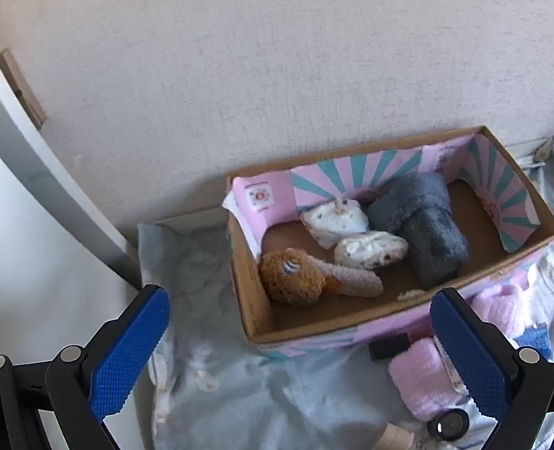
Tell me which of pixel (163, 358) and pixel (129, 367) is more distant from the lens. The more distant is pixel (163, 358).
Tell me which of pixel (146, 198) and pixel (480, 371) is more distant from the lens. The more distant is pixel (146, 198).
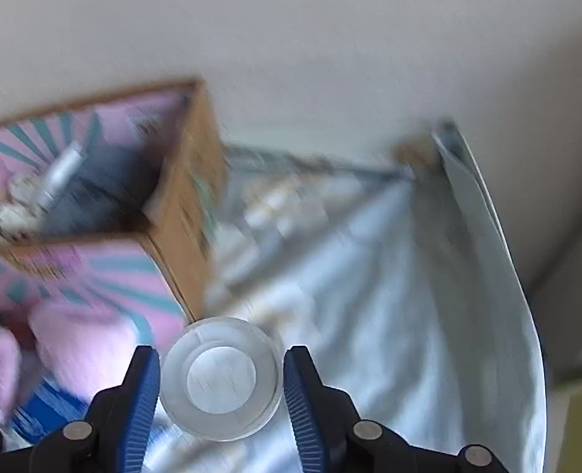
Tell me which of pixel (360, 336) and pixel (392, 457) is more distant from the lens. The more distant is pixel (360, 336).
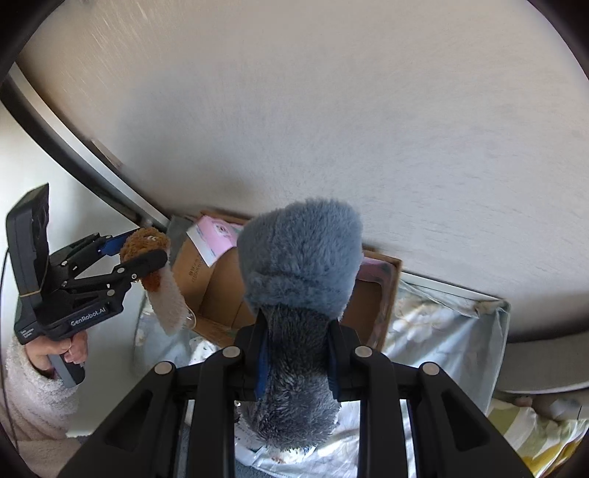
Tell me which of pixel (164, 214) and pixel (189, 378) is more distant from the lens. The more distant is pixel (164, 214).
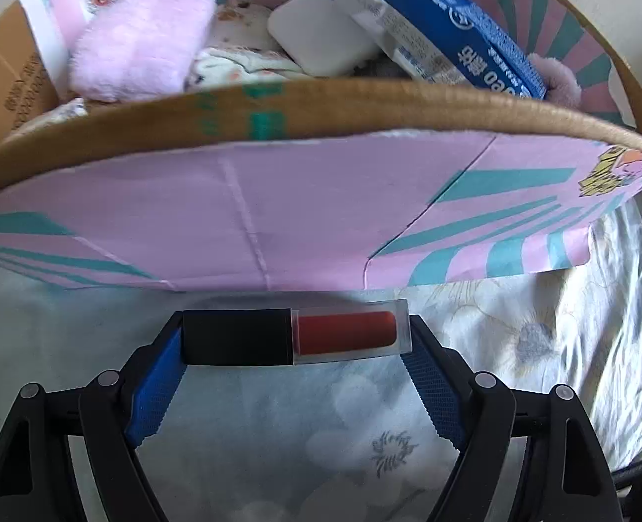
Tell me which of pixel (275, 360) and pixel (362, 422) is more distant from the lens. The more distant is pixel (362, 422).
